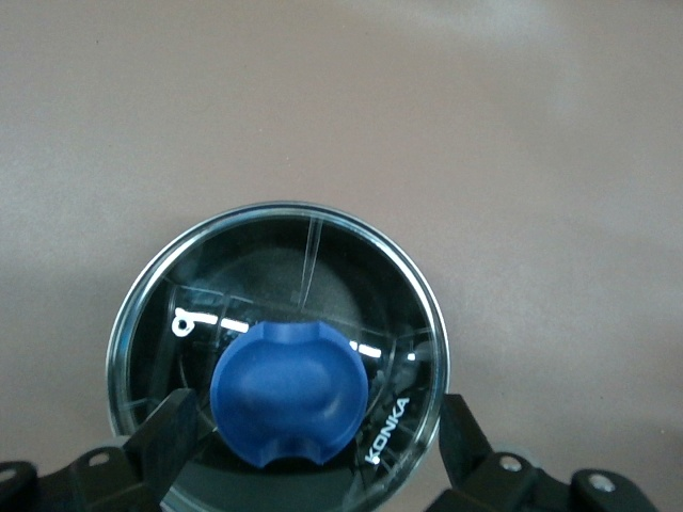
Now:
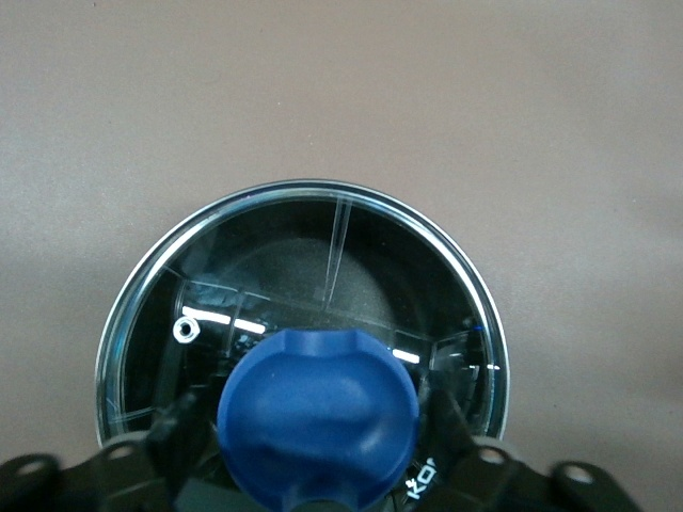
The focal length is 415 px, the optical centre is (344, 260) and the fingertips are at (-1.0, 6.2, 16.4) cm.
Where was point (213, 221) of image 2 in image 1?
[205, 236]
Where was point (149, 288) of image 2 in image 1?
[149, 294]
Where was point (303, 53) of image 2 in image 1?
[282, 86]
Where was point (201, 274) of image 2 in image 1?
[193, 280]
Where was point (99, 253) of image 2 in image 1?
[100, 261]
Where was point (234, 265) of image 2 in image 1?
[221, 271]
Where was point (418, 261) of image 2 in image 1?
[380, 270]
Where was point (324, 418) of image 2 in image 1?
[294, 391]
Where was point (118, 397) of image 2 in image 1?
[125, 386]
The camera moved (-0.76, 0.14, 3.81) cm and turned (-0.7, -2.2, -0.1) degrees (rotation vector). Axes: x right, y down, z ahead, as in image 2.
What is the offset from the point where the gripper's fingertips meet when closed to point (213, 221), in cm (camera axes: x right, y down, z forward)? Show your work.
In image 1: (205, 236)
Lens distortion: small
With the camera's turn undone = (205, 236) rotated by (0.7, 2.2, 0.1) degrees = (222, 231)
Parallax in y = 231 - 221 = 10 px
Pixels from centre = 231 - 260 = -29 px
Depth = (focal length * move down - pixels from centre * move ahead) / parallax = (415 * 0.14 - (-29) * 3.81) / 10 = (58.1 - (-110.49)) / 10 = 168.59 / 10 = 16.9 cm
Right of the camera = (x - centre x) * depth / focal length = (213 - 344) * 16.9 / 415 = -5.3 cm
Down from the camera = (y - centre y) * depth / focal length = (221 - 260) * 16.9 / 415 = -1.6 cm
Offset = (right, down, depth) - fingertips = (-5.3, -1.6, 16.9) - (-1.0, 6.2, 16.4) = (-4.3, -7.8, 0.5) cm
Is that point where the fingertips would close? no
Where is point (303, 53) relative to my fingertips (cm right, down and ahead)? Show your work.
In image 1: (282, 86)
Lens distortion: small
With the camera's turn undone = (282, 86) rotated by (0.7, 2.2, 0.1) degrees = (298, 81)
Parallax in y = 81 - 53 = 28 px
Pixels from centre = 81 - 260 = -179 px
Depth = (focal length * move down - pixels from centre * move ahead) / parallax = (415 * 0.14 - (-179) * 3.81) / 28 = (58.1 - (-681.99)) / 28 = 740.09 / 28 = 26.4 cm
Right of the camera = (x - centre x) * depth / focal length = (303 - 344) * 26.4 / 415 = -2.6 cm
Down from the camera = (y - centre y) * depth / focal length = (53 - 260) * 26.4 / 415 = -13.2 cm
Offset = (right, down, depth) - fingertips = (-2.6, -13.2, 26.4) - (-1.0, 6.2, 16.4) = (-1.6, -19.4, 10.0) cm
Is that point where the fingertips would close? no
